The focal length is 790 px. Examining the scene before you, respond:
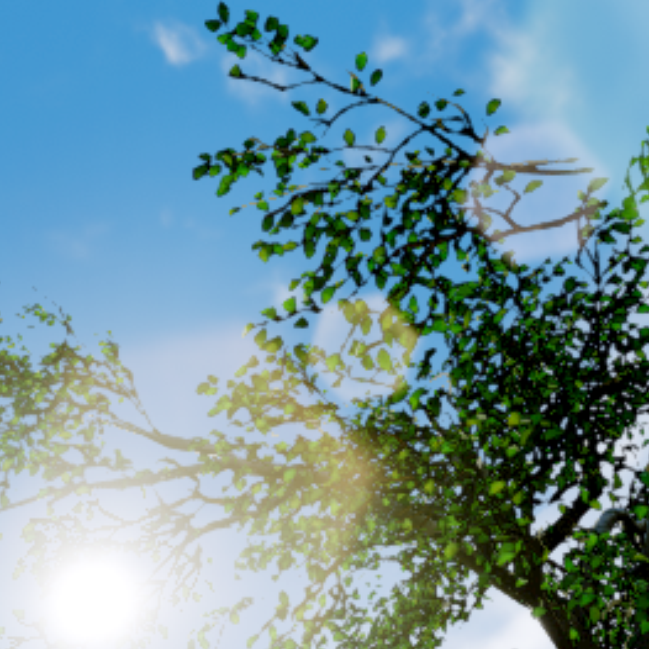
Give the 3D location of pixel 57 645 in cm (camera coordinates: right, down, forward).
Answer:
(-218, 269, 724)

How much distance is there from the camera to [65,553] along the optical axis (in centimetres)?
679

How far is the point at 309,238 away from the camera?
4888 mm

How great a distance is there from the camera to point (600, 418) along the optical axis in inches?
238

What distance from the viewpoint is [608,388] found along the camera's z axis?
578 centimetres

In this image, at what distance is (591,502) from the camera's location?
20.7 feet

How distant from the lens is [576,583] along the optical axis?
193 inches

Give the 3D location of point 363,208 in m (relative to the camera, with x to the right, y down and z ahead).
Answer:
(0.29, -0.77, 5.20)

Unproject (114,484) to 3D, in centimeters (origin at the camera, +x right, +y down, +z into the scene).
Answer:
(-211, 166, 877)

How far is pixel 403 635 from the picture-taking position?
10.5 m

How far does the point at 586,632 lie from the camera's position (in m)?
7.64

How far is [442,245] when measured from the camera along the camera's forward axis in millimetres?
5124
